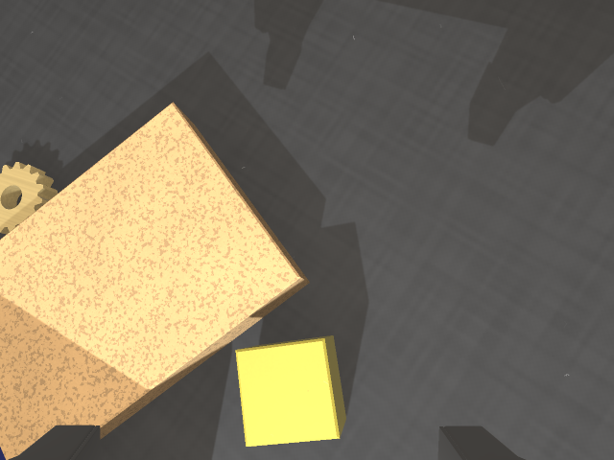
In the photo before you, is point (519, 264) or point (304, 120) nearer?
point (519, 264)

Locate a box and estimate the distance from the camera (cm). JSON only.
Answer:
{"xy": [115, 287], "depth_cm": 17.9}

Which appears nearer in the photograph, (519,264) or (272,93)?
(519,264)

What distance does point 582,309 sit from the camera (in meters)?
0.17

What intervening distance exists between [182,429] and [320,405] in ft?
0.24

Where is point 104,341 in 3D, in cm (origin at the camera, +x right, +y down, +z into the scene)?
(-8.1, 4.5, 17.5)

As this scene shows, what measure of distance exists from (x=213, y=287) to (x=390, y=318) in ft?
0.24

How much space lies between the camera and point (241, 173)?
0.21 metres

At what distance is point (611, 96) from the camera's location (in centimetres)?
18.8

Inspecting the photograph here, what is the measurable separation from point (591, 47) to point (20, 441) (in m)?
0.28

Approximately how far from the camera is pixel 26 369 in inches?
6.99

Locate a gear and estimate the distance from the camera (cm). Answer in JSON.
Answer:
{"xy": [10, 195], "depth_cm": 21.8}

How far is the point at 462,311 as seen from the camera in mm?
181

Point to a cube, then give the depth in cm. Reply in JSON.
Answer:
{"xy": [291, 392], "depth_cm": 15.3}

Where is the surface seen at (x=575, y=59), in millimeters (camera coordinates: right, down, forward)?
(110, -70, 193)

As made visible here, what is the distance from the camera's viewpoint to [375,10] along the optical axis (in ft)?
0.69

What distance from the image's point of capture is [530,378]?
17.3 cm

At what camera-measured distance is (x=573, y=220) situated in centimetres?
18.1

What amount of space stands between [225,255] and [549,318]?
0.409 ft
